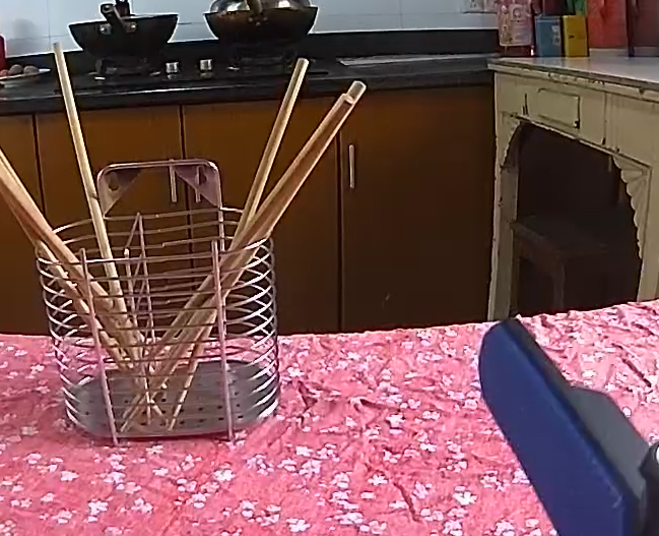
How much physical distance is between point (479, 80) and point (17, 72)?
1.392 m

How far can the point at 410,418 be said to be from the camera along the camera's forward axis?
418mm

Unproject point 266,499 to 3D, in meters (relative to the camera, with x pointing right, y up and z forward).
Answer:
(-0.031, -0.133, 0.340)

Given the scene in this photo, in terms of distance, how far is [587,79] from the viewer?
0.954m

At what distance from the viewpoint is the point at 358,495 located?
1.132 ft

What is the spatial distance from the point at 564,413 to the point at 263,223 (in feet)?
0.964

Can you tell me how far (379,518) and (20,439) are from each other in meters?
0.235

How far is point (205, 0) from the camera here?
6.036 ft

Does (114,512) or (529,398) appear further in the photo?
(114,512)

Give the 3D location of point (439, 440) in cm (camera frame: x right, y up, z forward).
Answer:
(7.3, -11.3, 39.2)

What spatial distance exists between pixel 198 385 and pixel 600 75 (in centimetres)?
81.4

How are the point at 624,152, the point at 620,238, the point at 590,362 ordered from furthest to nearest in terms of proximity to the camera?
the point at 620,238 → the point at 624,152 → the point at 590,362

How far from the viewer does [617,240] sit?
1.218 m

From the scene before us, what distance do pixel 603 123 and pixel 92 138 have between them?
3.729 feet

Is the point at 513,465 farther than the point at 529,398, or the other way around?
the point at 513,465

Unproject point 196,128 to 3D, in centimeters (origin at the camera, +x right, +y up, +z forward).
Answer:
(-31.5, 33.0, 143.8)

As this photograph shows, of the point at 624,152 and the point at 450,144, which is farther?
the point at 450,144

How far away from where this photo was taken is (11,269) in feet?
4.957

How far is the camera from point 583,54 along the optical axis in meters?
1.796

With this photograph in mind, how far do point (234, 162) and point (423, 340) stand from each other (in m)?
1.054

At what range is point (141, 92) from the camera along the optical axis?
138.1 centimetres

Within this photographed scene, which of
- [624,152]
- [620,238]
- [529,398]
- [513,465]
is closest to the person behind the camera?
[529,398]

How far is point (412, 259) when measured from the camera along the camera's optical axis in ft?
5.354
